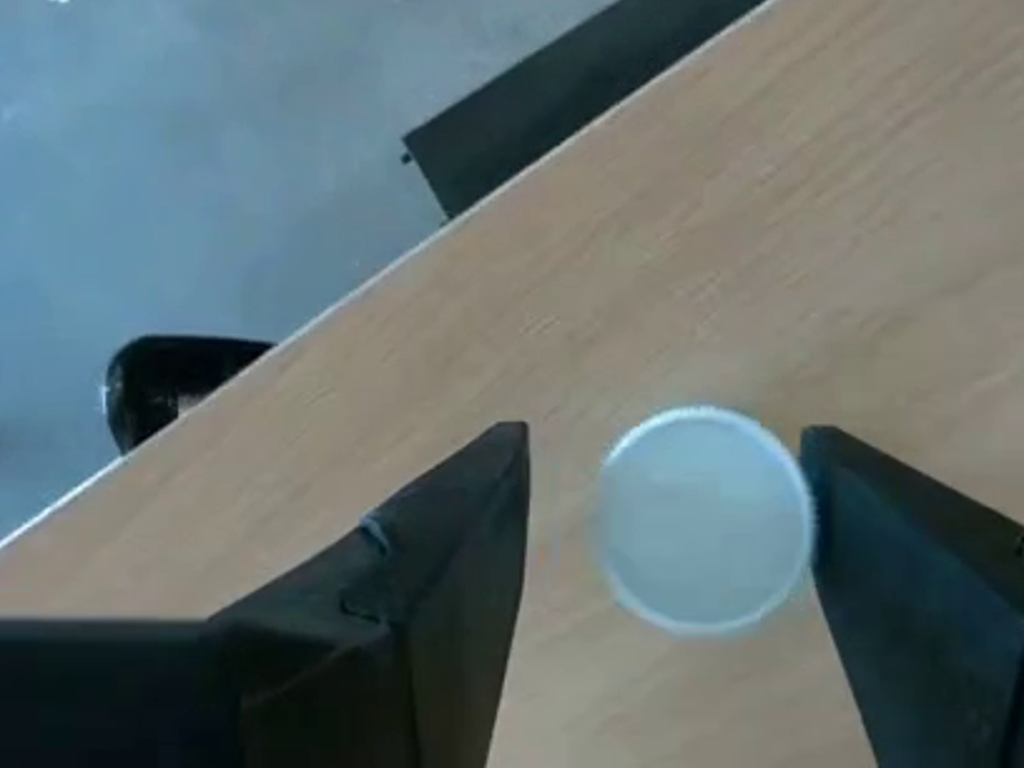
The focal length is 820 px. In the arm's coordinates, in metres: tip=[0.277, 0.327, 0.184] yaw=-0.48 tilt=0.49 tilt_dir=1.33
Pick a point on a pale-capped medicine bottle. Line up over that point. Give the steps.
Pale-capped medicine bottle: at (706, 515)
Spot straight below the gripper: (680, 464)
Offset right in the picture ≈ 0.004 m
Offset up in the picture ≈ -0.005 m
Picture right, in the arm's axes = (cos(yaw), sin(yaw)) = (cos(-0.48), sin(-0.48)) = (0.887, -0.462)
Picture up, in the arm's axes = (-sin(yaw), cos(yaw)) = (0.462, 0.887)
Move = offset right × picture right + offset up × picture up = 0.004 × (0.887, -0.462) + (-0.005) × (0.462, 0.887) = (0.001, -0.006) m
Goal = tip + move = (0.277, 0.327) + (0.001, -0.006) = (0.278, 0.321) m
Length of the move = √(0.001² + (-0.006)²) = 0.006 m
Lined up before moving (within 0.02 m)? 0.006 < 0.02, so yes
